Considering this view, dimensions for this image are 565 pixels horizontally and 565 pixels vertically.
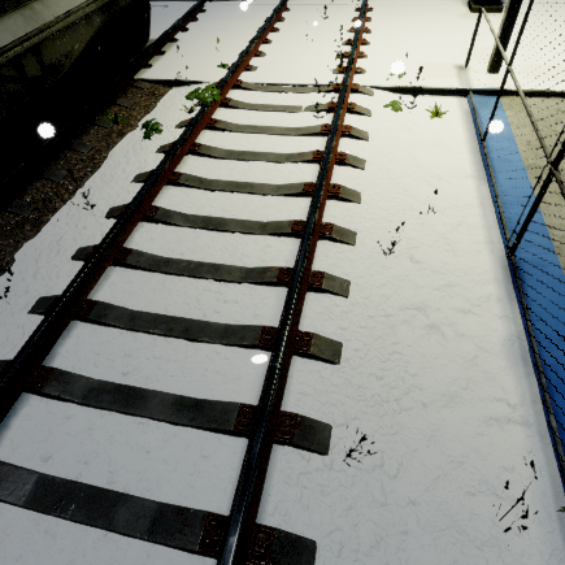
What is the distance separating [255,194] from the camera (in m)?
5.23

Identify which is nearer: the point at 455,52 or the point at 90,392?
the point at 90,392

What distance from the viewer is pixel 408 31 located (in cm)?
908

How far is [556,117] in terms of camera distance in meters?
6.45

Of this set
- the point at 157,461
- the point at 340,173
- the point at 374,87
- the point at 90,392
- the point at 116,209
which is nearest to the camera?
the point at 157,461

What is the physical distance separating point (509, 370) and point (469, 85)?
553 cm

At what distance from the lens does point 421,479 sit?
9.81 ft

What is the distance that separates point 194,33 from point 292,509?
10.3 metres

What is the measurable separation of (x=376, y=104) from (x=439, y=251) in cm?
352

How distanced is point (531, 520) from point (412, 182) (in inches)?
154

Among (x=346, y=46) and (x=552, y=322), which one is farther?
(x=346, y=46)

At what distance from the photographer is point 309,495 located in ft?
9.34

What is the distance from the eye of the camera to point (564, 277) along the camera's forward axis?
4232mm

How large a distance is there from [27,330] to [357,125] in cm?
521

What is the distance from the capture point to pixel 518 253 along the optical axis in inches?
176

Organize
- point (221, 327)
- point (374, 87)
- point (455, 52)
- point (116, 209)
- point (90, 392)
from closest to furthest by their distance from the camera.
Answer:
1. point (90, 392)
2. point (221, 327)
3. point (116, 209)
4. point (374, 87)
5. point (455, 52)

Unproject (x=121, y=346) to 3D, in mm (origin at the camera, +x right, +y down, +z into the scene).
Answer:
(-1462, 573, 3713)

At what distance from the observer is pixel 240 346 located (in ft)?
11.9

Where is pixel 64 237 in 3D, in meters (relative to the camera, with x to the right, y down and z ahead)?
(-2.60, -0.54, 4.84)

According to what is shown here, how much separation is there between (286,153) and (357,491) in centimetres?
441

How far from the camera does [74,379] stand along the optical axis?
3.41 meters

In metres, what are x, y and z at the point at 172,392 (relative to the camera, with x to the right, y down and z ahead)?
(-0.91, 0.90, 3.37)

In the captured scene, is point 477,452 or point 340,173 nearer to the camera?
point 477,452
